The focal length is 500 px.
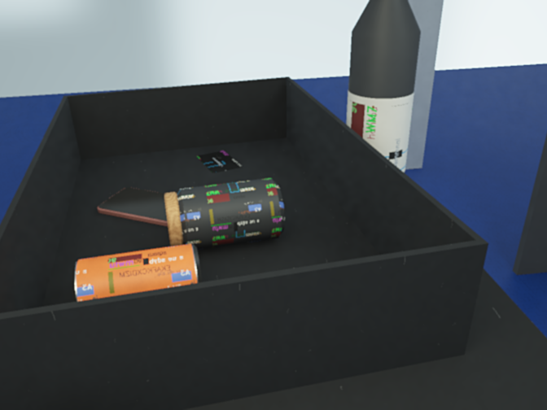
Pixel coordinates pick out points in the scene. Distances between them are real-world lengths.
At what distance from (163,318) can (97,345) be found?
0.052 metres

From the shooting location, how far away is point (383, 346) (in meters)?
0.430

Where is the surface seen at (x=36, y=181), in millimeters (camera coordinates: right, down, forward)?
(-274, -27, 563)

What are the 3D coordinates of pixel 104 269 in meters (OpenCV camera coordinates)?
(-0.162, 0.062, 0.471)

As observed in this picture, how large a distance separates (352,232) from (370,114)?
0.521 ft

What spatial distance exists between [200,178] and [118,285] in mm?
363

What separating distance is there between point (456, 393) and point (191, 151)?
63.3cm

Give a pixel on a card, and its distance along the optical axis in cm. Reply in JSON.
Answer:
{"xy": [219, 161], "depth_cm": 86.8}

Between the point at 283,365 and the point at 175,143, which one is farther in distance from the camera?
the point at 175,143

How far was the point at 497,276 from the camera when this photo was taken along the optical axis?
204.7 centimetres

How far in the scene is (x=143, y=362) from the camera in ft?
1.233

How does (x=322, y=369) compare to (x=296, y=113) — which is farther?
(x=296, y=113)

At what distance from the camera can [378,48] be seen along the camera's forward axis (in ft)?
2.046

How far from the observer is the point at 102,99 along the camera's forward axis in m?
0.851

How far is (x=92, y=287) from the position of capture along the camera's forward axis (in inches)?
18.19

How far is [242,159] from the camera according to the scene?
874 millimetres

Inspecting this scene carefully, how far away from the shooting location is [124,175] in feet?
2.706

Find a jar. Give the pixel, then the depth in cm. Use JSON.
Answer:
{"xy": [225, 214], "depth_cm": 57.7}
